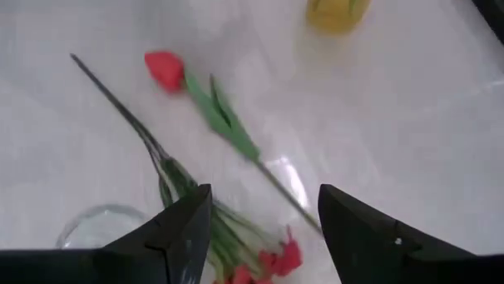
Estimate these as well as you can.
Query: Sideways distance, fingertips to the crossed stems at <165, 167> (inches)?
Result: left by 3.4
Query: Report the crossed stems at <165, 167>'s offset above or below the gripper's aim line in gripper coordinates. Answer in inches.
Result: down by 2.1
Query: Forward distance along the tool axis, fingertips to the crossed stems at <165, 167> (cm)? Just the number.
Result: 15.1
